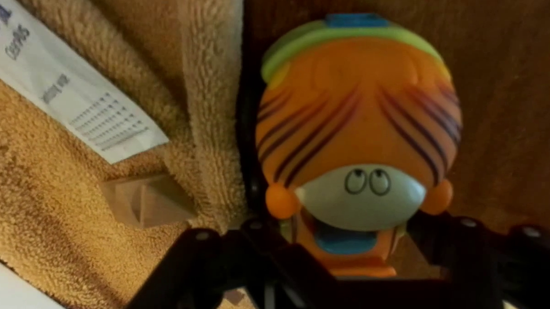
Q: Say the depth of the point at x=163, y=106.
A: approximately 5.6 inches
Q: In three-dimensional space, how far apart are the point at x=236, y=164 and the point at x=311, y=81?
A: approximately 2.2 inches
Q: How far off is the point at x=169, y=128 from the point at x=354, y=255?
A: approximately 3.8 inches
Q: Work out how far the point at x=132, y=25 is from the point at x=163, y=106.
A: approximately 1.3 inches
Q: What's the distance to the point at x=169, y=128 from the camera position?
A: approximately 5.8 inches
Q: Say the depth of the point at x=354, y=255.
A: approximately 5.4 inches
